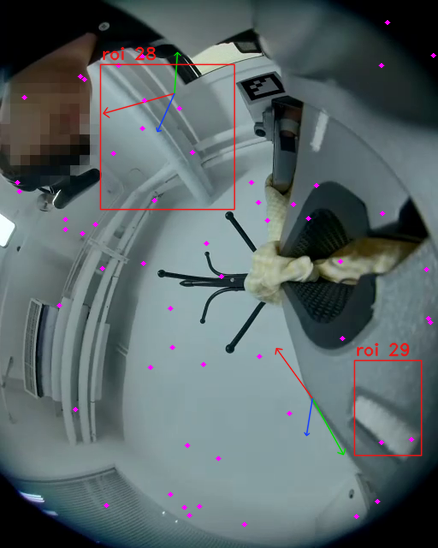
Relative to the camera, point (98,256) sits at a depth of nine hundred fifty-nine millimetres.
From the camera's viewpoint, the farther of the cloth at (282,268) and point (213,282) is point (213,282).
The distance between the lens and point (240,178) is one thousand three hundred forty millimetres.
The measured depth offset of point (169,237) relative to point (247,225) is four hundred twenty-two millimetres.
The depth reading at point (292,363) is four hundred ninety-nine millimetres.
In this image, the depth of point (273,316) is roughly six hundred forty-five millimetres.
